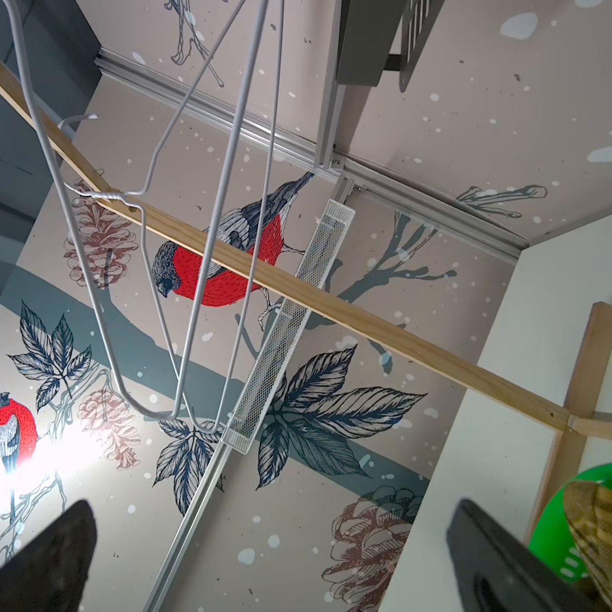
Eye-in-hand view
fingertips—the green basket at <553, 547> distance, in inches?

Around 11.2 inches

